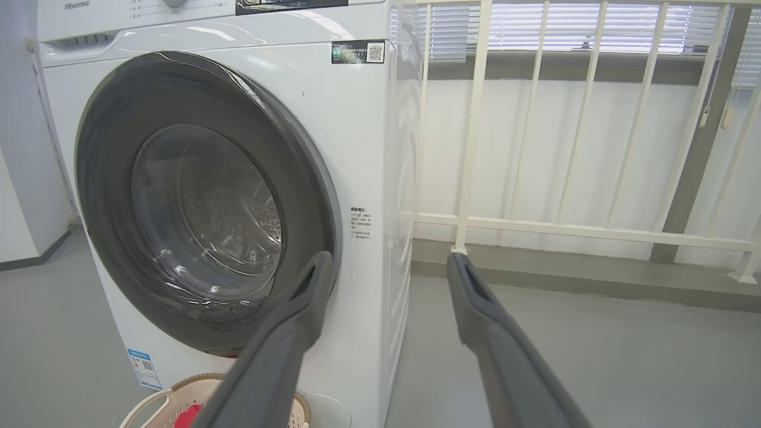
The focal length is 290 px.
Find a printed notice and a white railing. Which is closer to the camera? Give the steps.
Printed notice: at (360, 219), depth: about 42.1 cm
White railing: at (464, 220), depth: about 132.8 cm
Depths: 42.1 < 132.8
Answer: printed notice
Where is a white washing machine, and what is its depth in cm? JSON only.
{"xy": [236, 106], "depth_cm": 36.6}
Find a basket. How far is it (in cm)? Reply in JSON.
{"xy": [191, 393], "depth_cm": 57.4}
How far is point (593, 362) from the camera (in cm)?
83.5
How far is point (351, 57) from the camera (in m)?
0.355
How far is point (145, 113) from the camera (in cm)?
42.0
